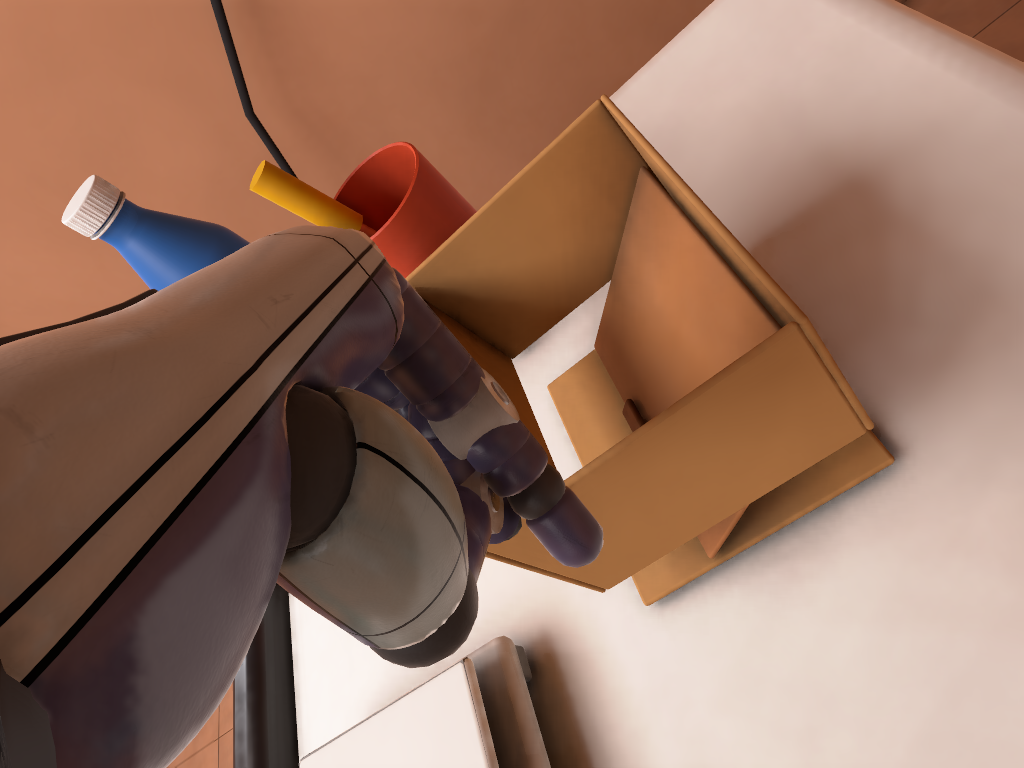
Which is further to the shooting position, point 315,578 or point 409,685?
point 409,685

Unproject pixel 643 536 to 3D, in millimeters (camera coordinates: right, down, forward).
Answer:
(51, 60, 247)

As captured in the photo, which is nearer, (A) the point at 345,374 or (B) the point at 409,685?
(A) the point at 345,374

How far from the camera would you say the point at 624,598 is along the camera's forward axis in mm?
324

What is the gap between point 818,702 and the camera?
0.838ft

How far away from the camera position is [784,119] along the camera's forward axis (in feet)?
1.245

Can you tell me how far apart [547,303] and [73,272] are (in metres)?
1.304

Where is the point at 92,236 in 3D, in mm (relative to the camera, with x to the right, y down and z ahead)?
(-277, -97, 419)

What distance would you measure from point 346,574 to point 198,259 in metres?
0.416

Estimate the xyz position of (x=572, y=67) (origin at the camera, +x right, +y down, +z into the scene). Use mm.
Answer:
(121, -631, 1264)

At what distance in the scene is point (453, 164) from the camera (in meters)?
1.341

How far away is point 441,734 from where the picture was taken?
0.300 metres

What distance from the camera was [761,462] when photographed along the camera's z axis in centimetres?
23.0

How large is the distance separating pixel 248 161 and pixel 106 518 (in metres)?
1.326

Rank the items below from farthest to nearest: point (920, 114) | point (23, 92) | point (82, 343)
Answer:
point (23, 92) > point (920, 114) > point (82, 343)

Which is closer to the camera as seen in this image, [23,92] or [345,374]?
[345,374]

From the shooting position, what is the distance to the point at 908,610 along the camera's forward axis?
249 millimetres

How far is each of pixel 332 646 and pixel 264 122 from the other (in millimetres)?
1043

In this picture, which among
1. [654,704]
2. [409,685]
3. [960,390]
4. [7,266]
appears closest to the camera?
[960,390]

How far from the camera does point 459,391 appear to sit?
0.447 ft

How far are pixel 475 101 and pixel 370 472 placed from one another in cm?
130.6

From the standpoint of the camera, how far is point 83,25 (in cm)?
99.2

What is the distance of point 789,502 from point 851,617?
2.01 inches
